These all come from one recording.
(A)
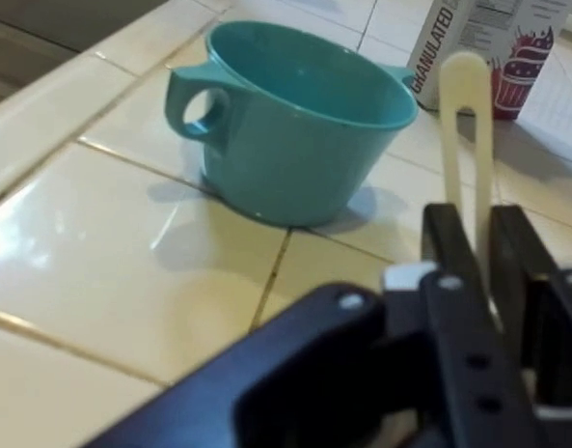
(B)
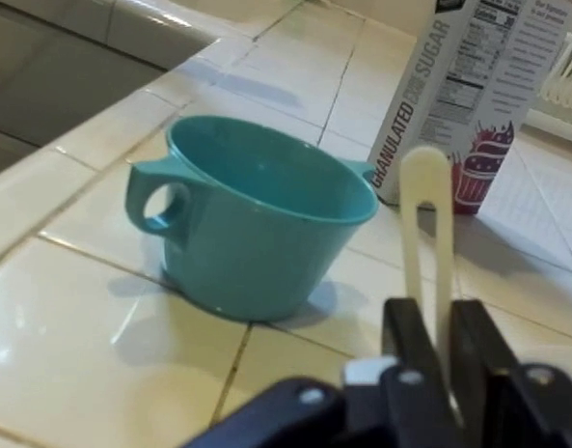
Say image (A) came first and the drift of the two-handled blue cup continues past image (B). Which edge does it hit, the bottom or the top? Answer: the bottom
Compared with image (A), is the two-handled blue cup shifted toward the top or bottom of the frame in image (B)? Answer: bottom
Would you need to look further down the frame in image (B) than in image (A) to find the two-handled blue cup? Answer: yes
